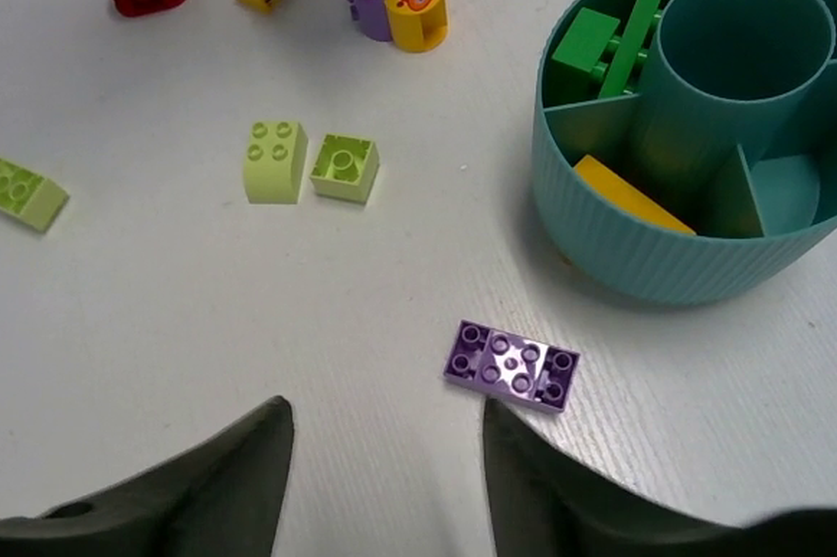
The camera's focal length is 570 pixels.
distance from fingertips to the round teal ribbed plastic bowl @ (646, 261) (cm): 15
the lime green studded brick @ (15, 189) approach depth from fingertips (cm): 23
distance, fingertips to the purple brick @ (502, 364) (cm): 15
fingertip approach offset of the yellow block @ (418, 19) (cm): 30
